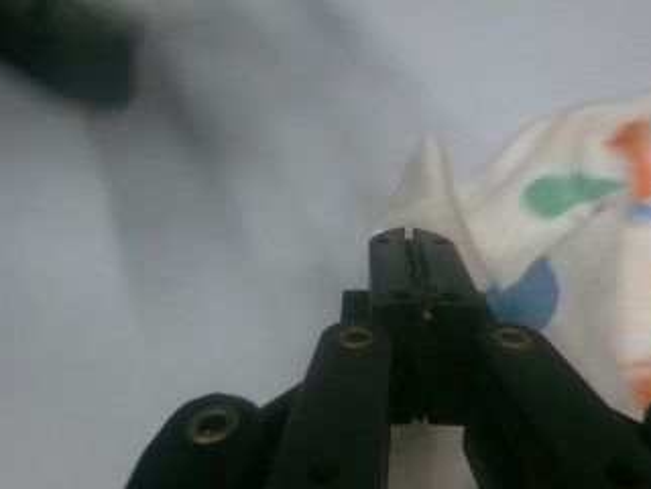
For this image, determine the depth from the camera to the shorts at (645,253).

About 120 millimetres

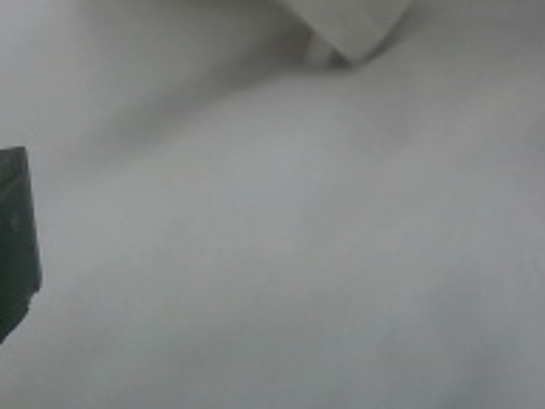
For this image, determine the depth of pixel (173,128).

About 211 millimetres

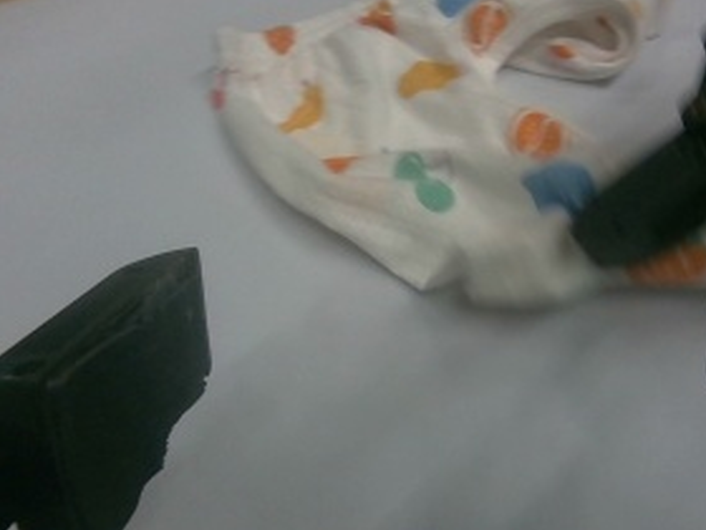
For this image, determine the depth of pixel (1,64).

About 294 millimetres

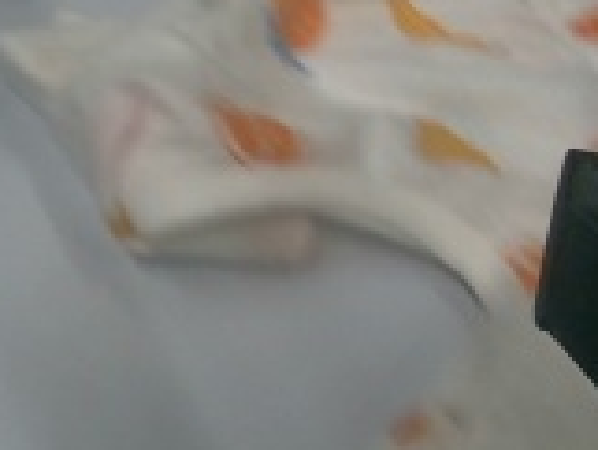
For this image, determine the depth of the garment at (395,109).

About 262 millimetres

